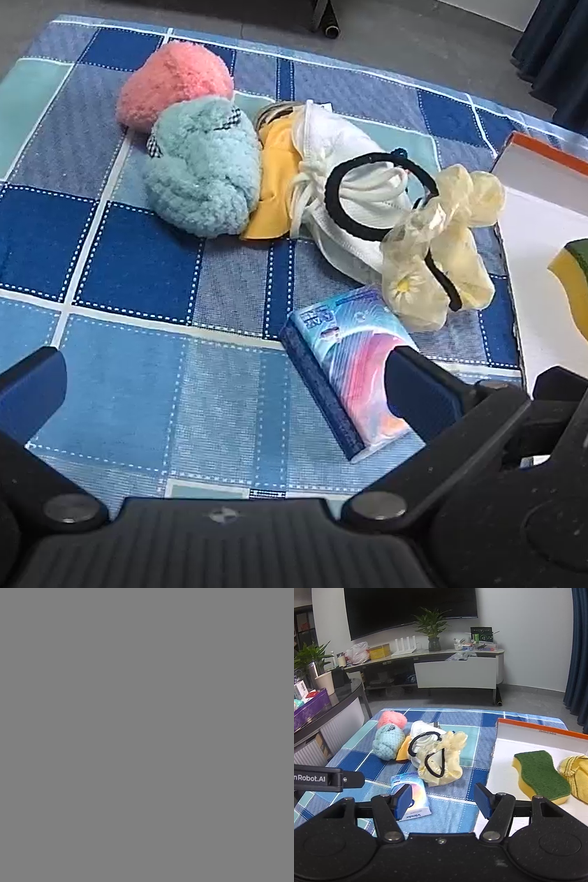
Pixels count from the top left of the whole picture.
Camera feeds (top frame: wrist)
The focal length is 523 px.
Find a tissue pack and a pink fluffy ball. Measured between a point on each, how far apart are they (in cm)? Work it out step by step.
Tissue pack: at (352, 365), depth ≈ 22.2 cm
Pink fluffy ball: at (175, 90), depth ≈ 28.6 cm
Offset in the image plane ≈ 16.3 cm
Depth offset = 28.6 − 22.2 = 6.4 cm
Straight-line distance = √(offset in the image plane² + depth offset²) = √(16.3² + 6.4²) = 17.5 cm
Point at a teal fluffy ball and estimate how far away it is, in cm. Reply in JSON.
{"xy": [205, 173], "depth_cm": 25.4}
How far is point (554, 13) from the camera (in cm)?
124.3
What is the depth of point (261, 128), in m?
0.339
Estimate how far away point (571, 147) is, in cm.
45.3
